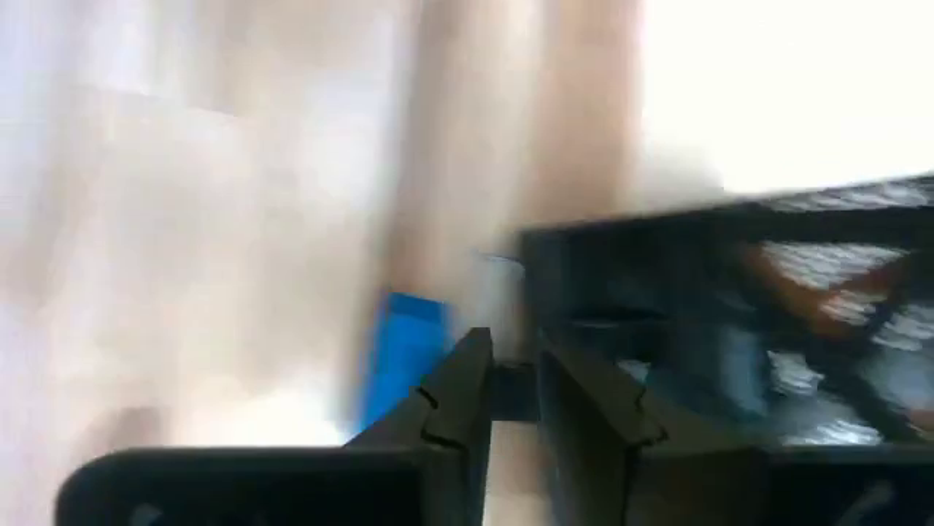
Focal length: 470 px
[request] Viewed in portrait after an anticlockwise quarter-turn, does the organizer at column 759, row 313 lie toward the top or bottom?
A) bottom
B) top
[reply] B) top
[request] On which side should I place a label so it stays clear of the organizer at column 759, row 313, left or right?
A) left
B) right
[reply] A) left
